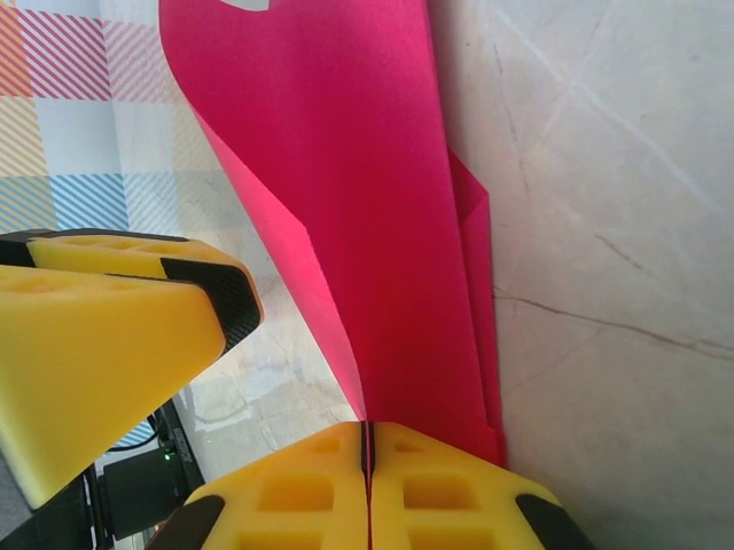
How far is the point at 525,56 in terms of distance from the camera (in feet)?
0.201

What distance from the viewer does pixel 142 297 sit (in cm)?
8.2

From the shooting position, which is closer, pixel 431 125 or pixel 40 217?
pixel 431 125

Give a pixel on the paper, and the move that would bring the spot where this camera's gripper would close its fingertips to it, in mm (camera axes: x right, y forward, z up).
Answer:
(367,206), offset (0, -9, 48)

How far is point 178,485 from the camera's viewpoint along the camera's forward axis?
1.258 feet

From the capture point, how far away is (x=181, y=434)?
412 mm

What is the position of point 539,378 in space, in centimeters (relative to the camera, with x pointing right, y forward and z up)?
(2.7, 6.8, -1.5)

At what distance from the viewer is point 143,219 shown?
0.424 m

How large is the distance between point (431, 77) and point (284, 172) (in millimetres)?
38

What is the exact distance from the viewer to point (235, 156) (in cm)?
10.4

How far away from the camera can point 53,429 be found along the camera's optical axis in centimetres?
7.2

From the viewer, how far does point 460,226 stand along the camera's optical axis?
0.072 metres

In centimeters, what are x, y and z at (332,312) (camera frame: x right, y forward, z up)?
(-0.6, 9.6, -0.8)

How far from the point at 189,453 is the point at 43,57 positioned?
45.1 cm

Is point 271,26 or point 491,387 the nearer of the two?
point 491,387

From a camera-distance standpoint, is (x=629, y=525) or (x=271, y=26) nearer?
(x=629, y=525)

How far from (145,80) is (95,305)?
0.943 feet
